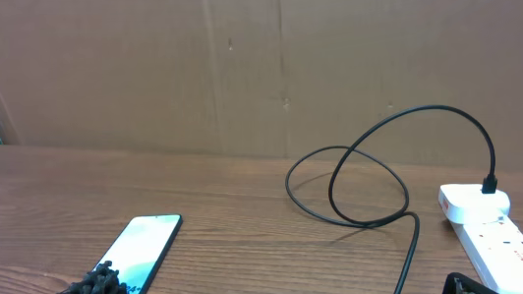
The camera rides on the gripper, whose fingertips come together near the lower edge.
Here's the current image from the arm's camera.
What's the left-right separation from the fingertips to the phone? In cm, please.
Left 18.8 centimeters.
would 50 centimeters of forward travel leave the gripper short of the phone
No.
